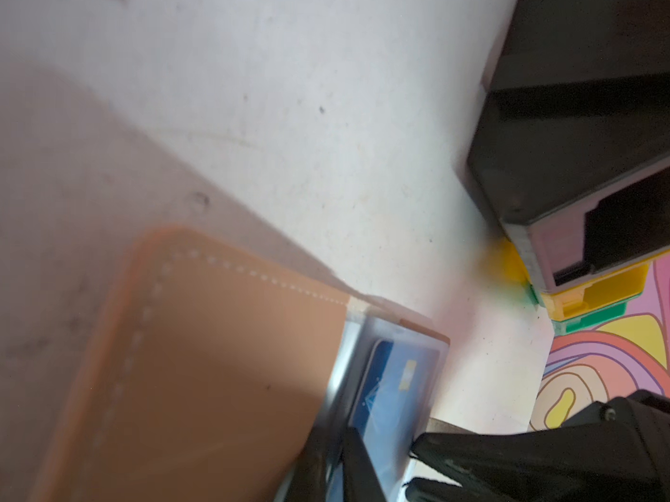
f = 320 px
Seen from the wrist camera, the blue credit card is offset from the fingertips by 2.1 cm to the right.
The fingertips would come level with the blue credit card after a forward move of 1.6 cm.
